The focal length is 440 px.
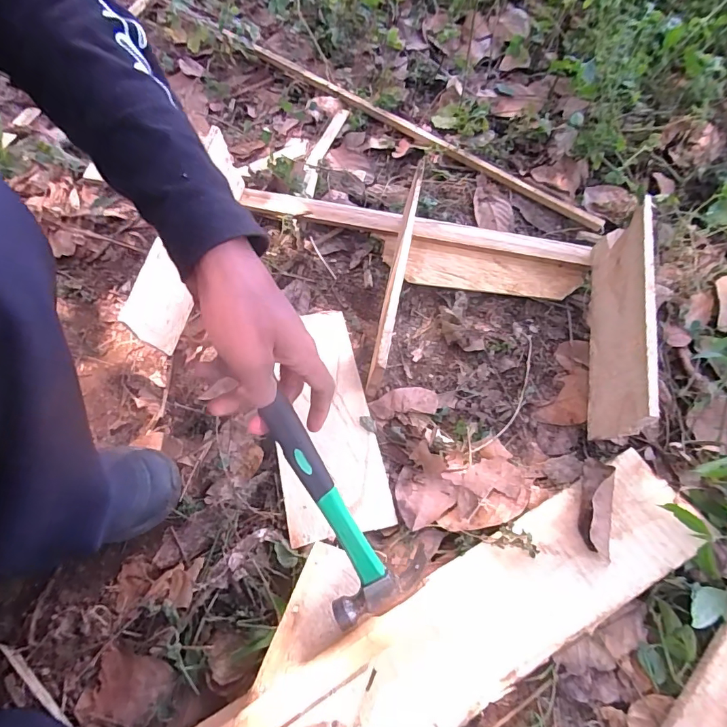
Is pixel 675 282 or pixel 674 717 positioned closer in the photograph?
pixel 674 717

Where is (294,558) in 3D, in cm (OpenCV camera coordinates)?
(-7.4, 20.8, 46.9)

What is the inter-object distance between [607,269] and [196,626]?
2.231 ft

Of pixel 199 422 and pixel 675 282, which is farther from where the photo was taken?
pixel 675 282

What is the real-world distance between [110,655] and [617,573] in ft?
1.72

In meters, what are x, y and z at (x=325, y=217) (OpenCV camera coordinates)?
(-0.062, -0.235, 0.708)

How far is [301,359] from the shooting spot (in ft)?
0.97

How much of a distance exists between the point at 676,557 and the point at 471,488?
219 millimetres

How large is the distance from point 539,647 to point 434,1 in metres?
1.30

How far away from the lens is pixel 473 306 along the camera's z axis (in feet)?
2.20

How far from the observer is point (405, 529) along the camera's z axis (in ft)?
1.60

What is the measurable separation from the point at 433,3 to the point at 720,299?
929mm

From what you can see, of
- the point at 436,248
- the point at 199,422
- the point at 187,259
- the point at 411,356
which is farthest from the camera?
the point at 436,248

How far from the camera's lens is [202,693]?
1.396 feet

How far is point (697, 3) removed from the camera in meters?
0.96

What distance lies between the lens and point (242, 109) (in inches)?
35.24

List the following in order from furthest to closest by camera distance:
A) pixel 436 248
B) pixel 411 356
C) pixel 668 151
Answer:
pixel 668 151 → pixel 436 248 → pixel 411 356

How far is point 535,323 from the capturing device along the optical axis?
65.4 centimetres

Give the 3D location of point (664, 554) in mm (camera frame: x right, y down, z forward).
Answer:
(319, 203, 466)

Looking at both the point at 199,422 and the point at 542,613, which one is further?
the point at 199,422

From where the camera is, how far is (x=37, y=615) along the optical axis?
46.2 cm

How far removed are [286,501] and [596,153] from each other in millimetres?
749

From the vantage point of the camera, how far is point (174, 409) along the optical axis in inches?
22.76
